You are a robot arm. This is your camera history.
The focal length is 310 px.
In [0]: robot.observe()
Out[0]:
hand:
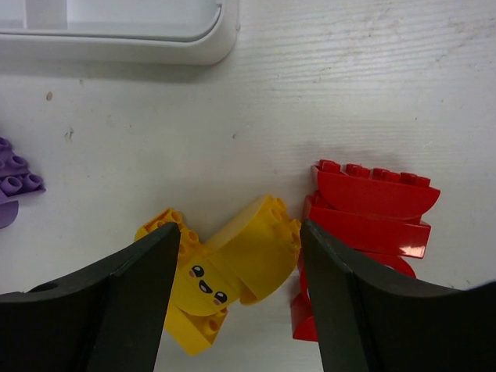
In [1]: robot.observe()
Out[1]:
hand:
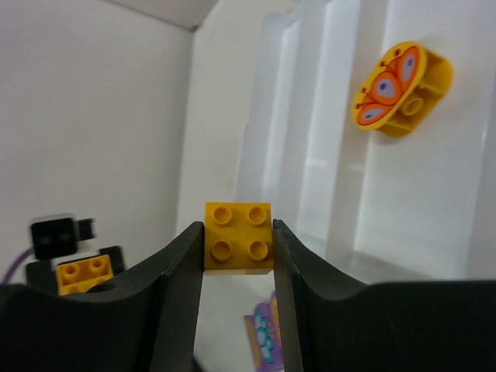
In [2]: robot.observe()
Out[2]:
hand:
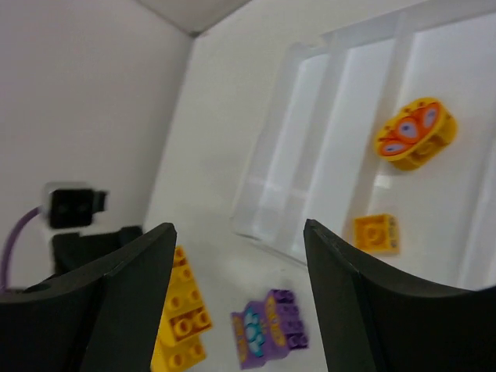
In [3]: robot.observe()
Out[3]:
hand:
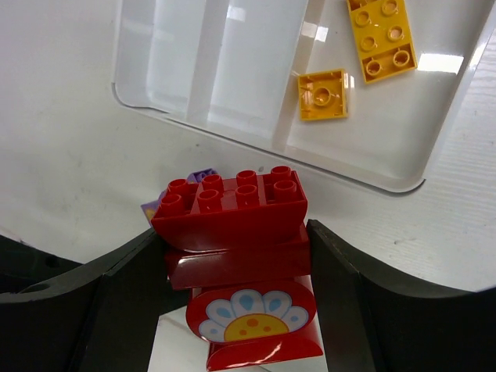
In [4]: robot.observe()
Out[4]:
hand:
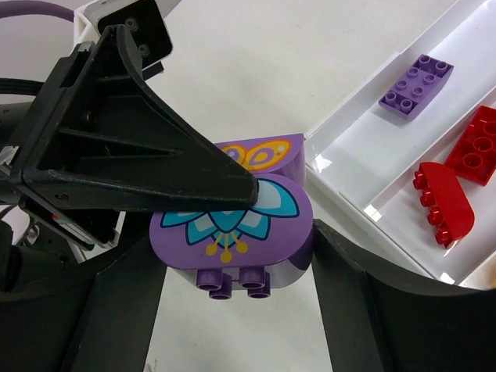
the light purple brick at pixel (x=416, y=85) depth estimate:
276 millimeters
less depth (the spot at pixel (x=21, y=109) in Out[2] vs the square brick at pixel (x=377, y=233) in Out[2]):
the square brick at pixel (x=377, y=233) in Out[2]
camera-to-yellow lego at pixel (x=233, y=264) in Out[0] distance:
157 millimeters
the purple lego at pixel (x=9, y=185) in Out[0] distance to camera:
184 millimeters
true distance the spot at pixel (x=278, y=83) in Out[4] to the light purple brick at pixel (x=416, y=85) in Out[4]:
154 millimeters
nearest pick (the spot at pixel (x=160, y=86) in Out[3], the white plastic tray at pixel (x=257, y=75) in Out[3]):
the white plastic tray at pixel (x=257, y=75) in Out[3]
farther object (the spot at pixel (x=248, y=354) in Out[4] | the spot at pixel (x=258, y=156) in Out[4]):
the spot at pixel (x=248, y=354) in Out[4]
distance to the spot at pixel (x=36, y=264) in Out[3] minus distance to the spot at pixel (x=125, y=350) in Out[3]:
75 millimeters
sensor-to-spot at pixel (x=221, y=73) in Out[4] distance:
418 millimeters
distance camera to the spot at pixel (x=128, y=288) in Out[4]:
99 millimeters
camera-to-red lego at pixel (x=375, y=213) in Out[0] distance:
161 millimeters
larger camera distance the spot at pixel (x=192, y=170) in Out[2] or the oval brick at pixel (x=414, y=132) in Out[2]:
the spot at pixel (x=192, y=170) in Out[2]
